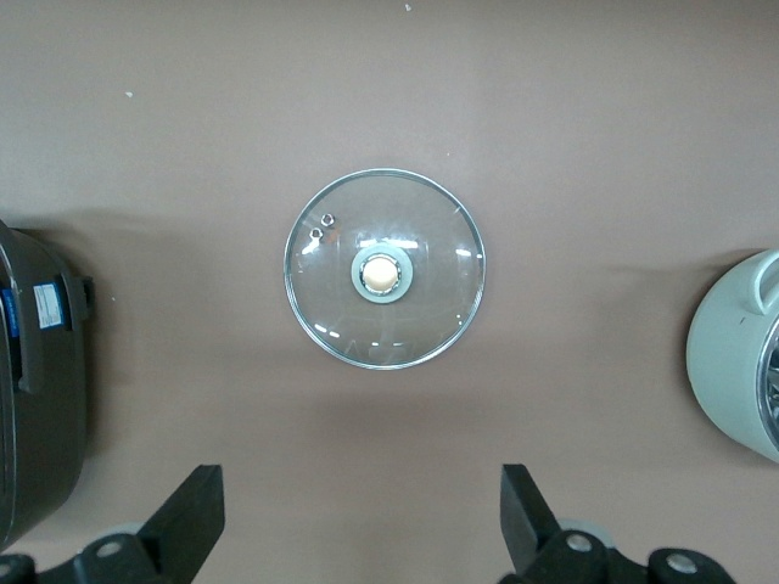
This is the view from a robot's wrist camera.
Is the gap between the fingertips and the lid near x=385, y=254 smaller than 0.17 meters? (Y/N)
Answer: N
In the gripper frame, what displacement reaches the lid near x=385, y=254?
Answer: right: 0.001 meters, up: 0.077 meters, forward: 0.364 meters
